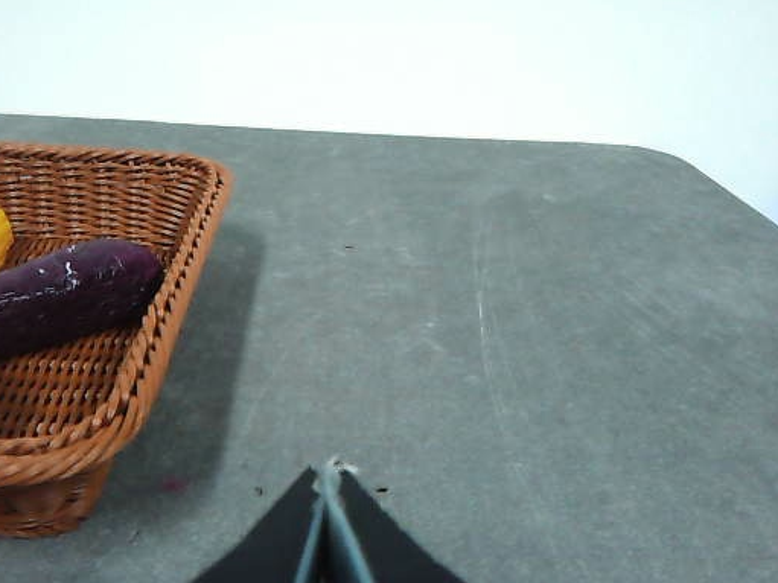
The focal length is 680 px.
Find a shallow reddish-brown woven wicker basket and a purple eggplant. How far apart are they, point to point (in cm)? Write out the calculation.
Shallow reddish-brown woven wicker basket: pixel (69, 404), depth ≈ 31.0 cm
Purple eggplant: pixel (93, 286), depth ≈ 33.1 cm
Gap in the image plane ≈ 5.5 cm
Depth gap = 33.1 - 31.0 = 2.1 cm
Straight-line distance = sqrt(gap in the image plane^2 + depth gap^2) = sqrt(5.5^2 + 2.1^2) = 5.9 cm
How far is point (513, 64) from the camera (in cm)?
68.0
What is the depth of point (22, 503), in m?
0.237
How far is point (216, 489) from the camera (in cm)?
28.8
